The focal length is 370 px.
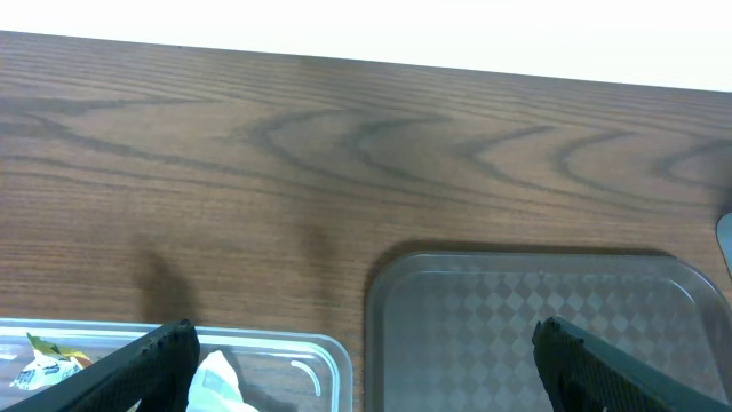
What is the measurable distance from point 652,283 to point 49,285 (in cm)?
49.1

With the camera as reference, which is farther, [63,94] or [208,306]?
[63,94]

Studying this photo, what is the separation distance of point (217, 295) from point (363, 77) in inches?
9.75

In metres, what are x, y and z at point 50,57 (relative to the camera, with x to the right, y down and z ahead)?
(-0.310, -0.145, 0.358)

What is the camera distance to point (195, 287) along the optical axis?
0.946ft

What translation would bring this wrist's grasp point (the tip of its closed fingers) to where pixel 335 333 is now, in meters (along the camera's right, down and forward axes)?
(-0.025, 0.064, 0.190)

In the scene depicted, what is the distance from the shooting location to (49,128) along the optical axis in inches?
12.95

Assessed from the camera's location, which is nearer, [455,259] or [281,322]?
[281,322]

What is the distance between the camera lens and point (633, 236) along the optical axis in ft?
1.107

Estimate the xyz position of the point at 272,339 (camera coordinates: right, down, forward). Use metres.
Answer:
(-0.072, 0.100, 0.278)

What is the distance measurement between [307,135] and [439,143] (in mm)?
126

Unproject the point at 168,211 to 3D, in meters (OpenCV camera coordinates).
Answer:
(-0.168, 0.004, 0.309)

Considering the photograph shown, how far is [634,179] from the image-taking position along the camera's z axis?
1.183 ft

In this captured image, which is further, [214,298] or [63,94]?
[63,94]

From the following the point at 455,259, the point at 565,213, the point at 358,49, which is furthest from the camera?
the point at 358,49

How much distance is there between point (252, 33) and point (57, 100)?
0.620 feet

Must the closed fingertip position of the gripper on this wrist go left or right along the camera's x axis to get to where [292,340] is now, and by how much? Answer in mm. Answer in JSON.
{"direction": "left", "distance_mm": 57}

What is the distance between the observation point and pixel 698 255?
0.336 m

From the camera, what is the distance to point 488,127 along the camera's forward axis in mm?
369

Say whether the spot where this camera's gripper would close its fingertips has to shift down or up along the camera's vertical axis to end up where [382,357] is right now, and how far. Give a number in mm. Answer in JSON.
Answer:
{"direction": "down", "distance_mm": 80}

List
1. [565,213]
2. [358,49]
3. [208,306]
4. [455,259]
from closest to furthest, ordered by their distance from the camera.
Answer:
[208,306], [455,259], [565,213], [358,49]

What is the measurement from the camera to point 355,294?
0.297 meters

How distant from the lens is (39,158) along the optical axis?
31.7 centimetres

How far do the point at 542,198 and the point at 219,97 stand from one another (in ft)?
1.052

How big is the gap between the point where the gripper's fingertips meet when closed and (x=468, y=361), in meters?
0.221

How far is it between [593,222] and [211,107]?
1.221ft

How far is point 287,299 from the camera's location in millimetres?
291
